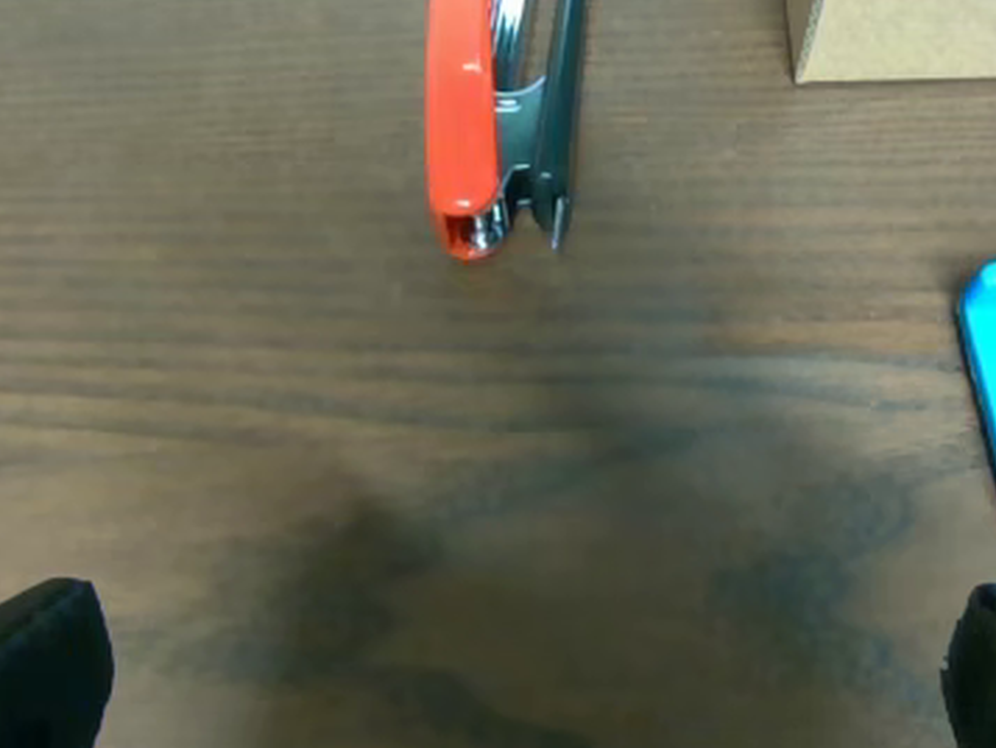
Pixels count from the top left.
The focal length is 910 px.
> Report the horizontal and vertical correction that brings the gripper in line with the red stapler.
0.4 centimetres left; 2.1 centimetres up.
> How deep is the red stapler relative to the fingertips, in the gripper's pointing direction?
12.7 centimetres.
